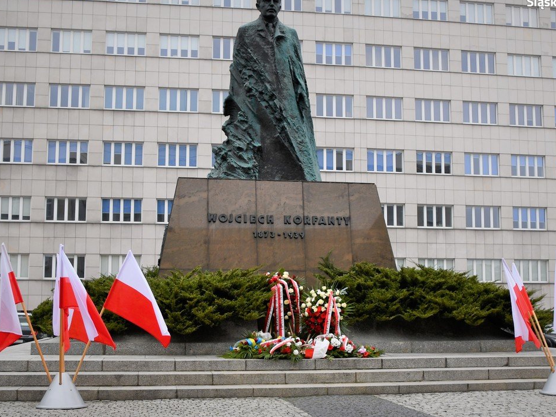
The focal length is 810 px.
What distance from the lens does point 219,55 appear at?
48.1m

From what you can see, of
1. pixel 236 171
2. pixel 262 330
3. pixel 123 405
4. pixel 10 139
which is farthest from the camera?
pixel 10 139

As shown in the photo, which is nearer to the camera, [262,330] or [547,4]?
[262,330]

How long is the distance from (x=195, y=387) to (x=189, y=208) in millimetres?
4884

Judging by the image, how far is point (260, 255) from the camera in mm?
15516

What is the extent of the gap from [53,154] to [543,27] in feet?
104

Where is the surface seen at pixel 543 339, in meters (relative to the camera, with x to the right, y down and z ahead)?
(4.13, 2.03, 12.48)

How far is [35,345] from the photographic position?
44.7 feet

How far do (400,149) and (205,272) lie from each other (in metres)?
36.2

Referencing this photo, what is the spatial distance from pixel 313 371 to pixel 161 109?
36.6m

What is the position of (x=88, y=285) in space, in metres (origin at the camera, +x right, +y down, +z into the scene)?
(-3.50, 1.42, 14.94)

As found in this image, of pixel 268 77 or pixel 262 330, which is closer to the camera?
pixel 262 330

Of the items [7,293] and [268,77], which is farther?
[268,77]

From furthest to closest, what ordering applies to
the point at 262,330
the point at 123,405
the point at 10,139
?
the point at 10,139 > the point at 262,330 > the point at 123,405

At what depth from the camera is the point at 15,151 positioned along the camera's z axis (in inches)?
1822

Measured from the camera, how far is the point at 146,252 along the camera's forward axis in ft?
150

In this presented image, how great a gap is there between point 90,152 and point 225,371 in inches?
1420

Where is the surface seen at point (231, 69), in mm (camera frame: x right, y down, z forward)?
(-1042, -3140, 18273)

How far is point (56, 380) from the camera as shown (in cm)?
1053

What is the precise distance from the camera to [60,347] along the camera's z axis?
10.6m

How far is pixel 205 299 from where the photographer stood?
13478 mm

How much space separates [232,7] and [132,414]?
1625 inches

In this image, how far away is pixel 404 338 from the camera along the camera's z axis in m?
14.5
